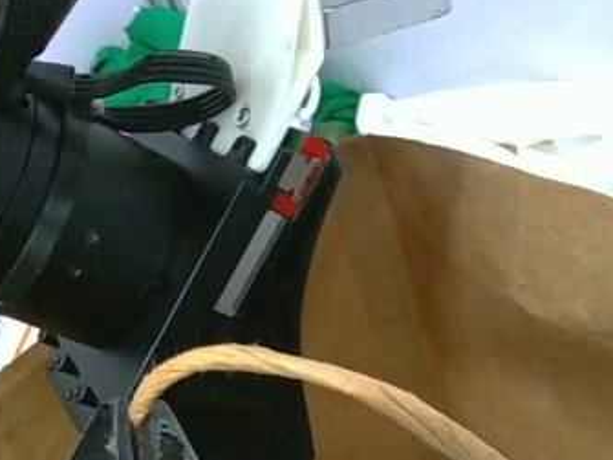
Pixel (202, 178) sits 19.8 centimeters from the camera.
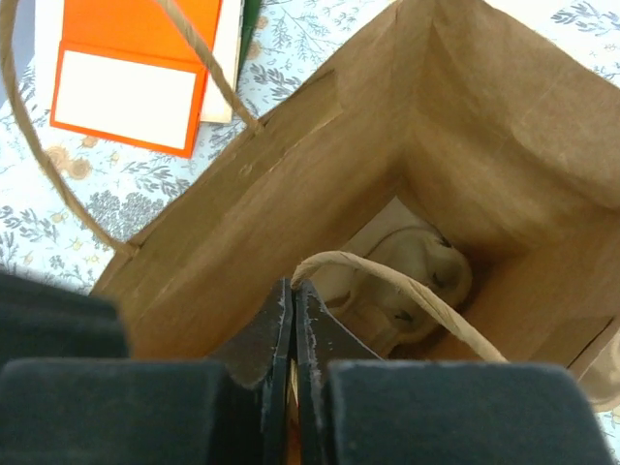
Pixel (465, 49) sits 18.9 centimeters from the camera.
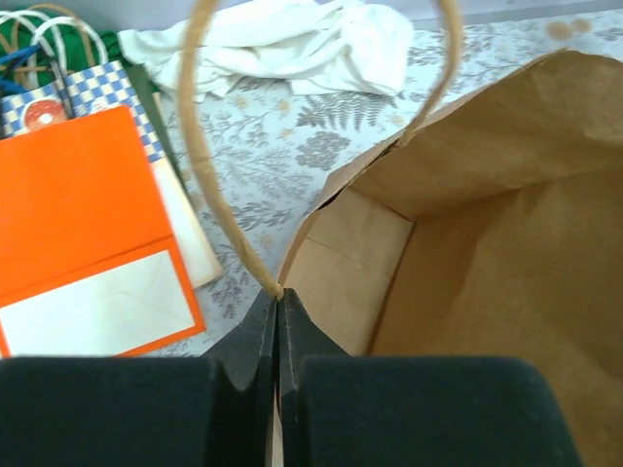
Pixel (434, 414) sits 3.1 centimeters from the camera.
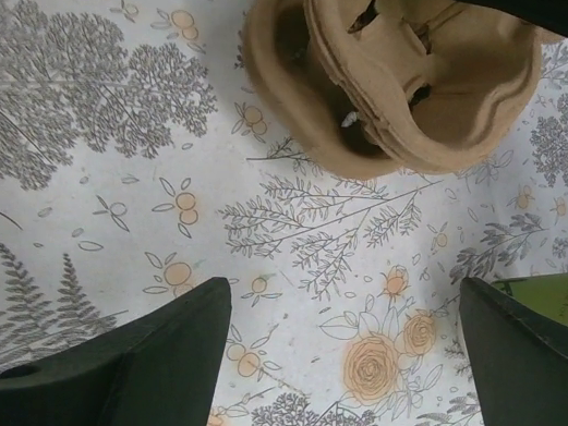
Pixel (302, 173) sits 27.5 centimeters from the camera.
